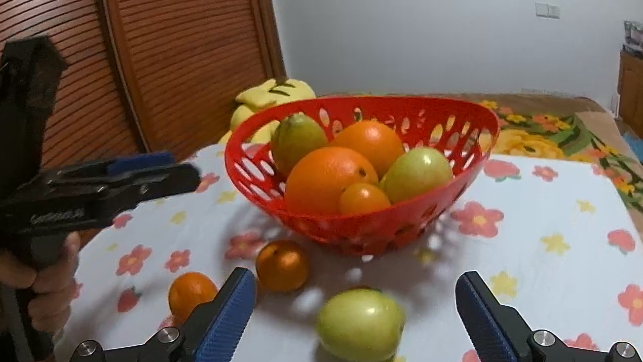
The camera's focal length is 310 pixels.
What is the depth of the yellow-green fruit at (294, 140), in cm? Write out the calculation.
Actual span: about 5.5 cm
Opposite edges: (273, 159), (317, 122)
Span in pixels = sqrt((317 - 273)^2 + (159 - 122)^2) = 57 px
Depth = focal length * actual span / span in pixels = 310 * 5.5 / 57 = 29.9 cm
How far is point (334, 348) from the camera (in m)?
0.169
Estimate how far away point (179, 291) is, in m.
0.205
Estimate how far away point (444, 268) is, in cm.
24.8
